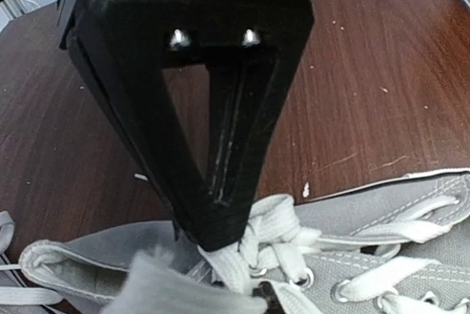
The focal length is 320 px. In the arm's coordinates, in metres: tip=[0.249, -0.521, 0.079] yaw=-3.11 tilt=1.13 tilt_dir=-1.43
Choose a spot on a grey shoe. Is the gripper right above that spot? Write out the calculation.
Grey shoe: pixel (414, 260)
Going straight down, the gripper lands at: (240, 294)
Offset right in the picture ≈ 0.060 m
Offset up in the picture ≈ 0.006 m
Picture right, in the arm's axes = (cos(yaw), sin(yaw)) = (cos(-3.11), sin(-3.11)) = (-1.000, -0.032)
Picture up, in the arm's axes = (-sin(yaw), cos(yaw)) = (0.032, -1.000)
Move = offset right × picture right + offset up × picture up = 0.060 × (-1.000, -0.032) + 0.006 × (0.032, -1.000) = (-0.060, -0.008) m
Target = tip + move = (0.249, -0.521) + (-0.060, -0.008) = (0.189, -0.529) m
Length of the move = √((-0.060)² + (-0.008)²) = 0.061 m
Lined up (within 0.02 m)? 0.061 ≥ 0.02, so no
